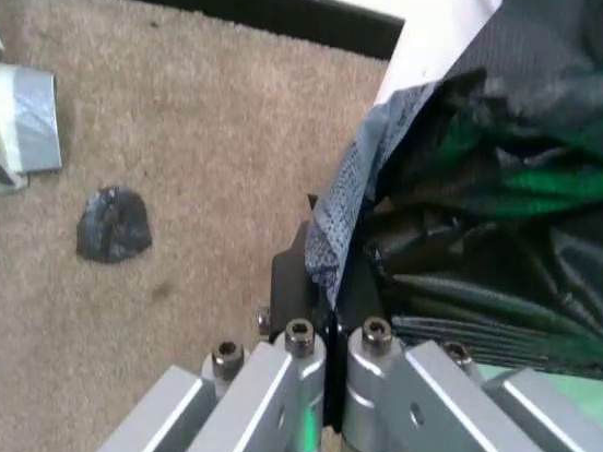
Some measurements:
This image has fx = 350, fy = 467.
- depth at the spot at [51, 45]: 39 centimetres
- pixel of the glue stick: not found
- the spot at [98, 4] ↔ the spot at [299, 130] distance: 28 centimetres
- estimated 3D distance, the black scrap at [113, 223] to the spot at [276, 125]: 21 centimetres
